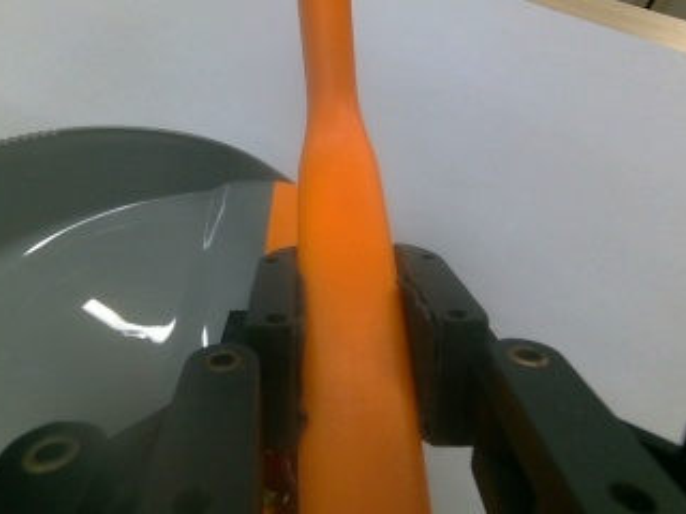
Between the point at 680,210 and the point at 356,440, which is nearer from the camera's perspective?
the point at 356,440

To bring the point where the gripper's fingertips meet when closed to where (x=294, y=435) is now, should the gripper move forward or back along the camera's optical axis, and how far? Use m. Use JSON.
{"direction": "back", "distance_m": 0.034}

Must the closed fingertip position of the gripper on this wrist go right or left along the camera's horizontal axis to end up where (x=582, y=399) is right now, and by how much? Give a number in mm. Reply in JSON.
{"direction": "right", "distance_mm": 32}

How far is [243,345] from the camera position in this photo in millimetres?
74

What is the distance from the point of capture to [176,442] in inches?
2.09

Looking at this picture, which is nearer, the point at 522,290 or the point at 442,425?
the point at 442,425

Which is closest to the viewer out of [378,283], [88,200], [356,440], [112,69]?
[356,440]

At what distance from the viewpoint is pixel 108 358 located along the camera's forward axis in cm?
15.1

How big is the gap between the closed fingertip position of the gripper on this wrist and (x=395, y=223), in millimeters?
91

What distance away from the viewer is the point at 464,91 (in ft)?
0.86

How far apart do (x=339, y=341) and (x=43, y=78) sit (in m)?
0.25

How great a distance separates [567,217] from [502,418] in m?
0.17

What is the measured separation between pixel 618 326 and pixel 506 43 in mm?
195

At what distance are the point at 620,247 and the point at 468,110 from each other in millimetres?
101

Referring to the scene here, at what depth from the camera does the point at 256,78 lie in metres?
0.25

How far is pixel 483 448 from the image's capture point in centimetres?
7.5

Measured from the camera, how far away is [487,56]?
0.28 meters

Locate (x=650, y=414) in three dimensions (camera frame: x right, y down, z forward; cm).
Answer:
(10.0, 5.2, 16.0)

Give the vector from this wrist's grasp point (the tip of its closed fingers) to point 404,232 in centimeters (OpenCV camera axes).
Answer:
(2.6, -1.7, 8.4)

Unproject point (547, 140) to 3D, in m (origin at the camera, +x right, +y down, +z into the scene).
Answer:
(0.102, -0.059, 0.242)

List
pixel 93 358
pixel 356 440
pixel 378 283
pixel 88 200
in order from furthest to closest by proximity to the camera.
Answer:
1. pixel 88 200
2. pixel 93 358
3. pixel 378 283
4. pixel 356 440

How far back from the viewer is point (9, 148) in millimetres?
164

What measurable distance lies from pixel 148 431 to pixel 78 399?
10.0 centimetres

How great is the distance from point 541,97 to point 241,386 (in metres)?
0.26

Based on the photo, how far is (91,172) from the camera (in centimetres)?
18.0

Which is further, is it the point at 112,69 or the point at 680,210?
the point at 112,69

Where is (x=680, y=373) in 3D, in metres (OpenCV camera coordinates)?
(0.116, 0.040, 0.171)
